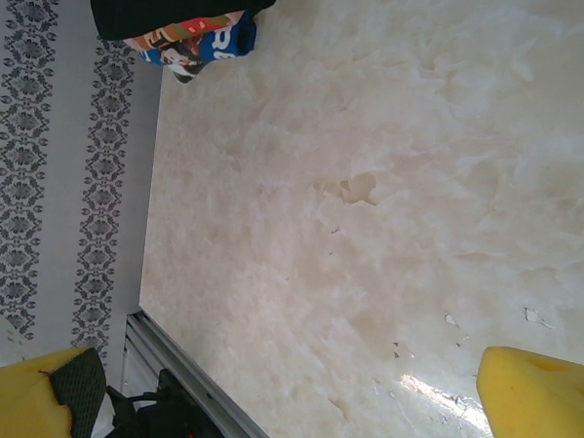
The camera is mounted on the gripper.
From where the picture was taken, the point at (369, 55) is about 329 mm away.
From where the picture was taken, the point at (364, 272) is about 322 mm away.
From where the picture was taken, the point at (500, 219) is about 240 mm away.
